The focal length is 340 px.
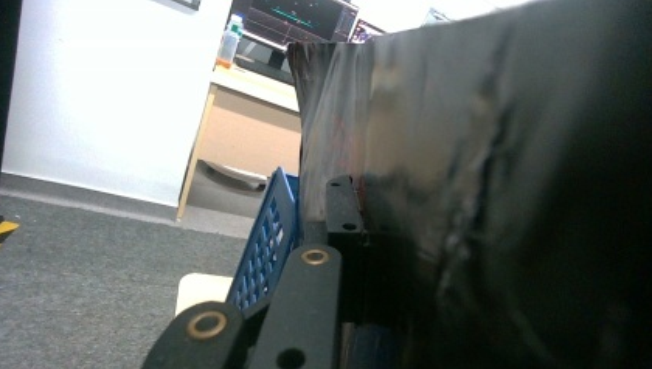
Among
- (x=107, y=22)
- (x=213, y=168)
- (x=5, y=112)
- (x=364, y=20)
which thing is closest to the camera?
(x=5, y=112)

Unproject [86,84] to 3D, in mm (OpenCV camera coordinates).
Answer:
(-897, -375, 1251)

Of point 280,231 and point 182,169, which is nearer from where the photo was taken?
point 280,231

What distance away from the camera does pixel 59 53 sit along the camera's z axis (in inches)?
46.71

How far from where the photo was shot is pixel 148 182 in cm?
148.7

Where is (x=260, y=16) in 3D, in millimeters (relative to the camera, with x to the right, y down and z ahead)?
(-328, -837, 1668)

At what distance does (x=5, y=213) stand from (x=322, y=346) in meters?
1.682

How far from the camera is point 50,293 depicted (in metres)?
1.040

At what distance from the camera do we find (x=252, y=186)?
85.00 inches

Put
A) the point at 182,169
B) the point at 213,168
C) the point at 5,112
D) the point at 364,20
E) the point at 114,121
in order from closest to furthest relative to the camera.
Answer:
the point at 5,112 → the point at 114,121 → the point at 182,169 → the point at 364,20 → the point at 213,168

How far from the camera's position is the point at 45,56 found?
1180 mm

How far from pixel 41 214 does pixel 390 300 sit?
5.436 ft

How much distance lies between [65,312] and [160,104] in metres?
0.795

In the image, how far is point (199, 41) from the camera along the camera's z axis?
128.5cm

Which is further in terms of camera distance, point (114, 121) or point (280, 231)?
point (114, 121)

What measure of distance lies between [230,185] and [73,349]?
4.067 feet

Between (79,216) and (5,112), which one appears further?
(79,216)

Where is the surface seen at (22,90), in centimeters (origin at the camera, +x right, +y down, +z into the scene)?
(-109.5, -33.9, 120.9)

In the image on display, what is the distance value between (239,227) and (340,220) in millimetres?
1742

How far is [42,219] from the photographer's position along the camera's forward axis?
4.203ft

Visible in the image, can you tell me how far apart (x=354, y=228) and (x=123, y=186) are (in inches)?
64.74

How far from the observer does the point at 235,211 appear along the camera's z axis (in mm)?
1855

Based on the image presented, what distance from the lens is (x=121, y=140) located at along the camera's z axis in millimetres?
1376
